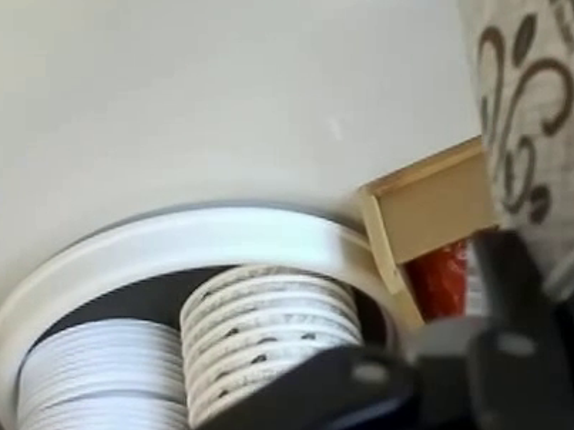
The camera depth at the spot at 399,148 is 49.5 centimetres.
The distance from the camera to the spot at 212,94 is 44.9 centimetres.
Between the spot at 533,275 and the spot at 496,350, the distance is 2.6 centimetres.
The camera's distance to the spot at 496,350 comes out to 12.5 centimetres.
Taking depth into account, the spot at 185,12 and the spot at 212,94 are 4.7 centimetres apart.
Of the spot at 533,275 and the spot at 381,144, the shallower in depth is the spot at 533,275.
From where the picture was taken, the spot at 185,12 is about 41.3 centimetres away.
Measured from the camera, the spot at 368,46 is 44.1 centimetres away.
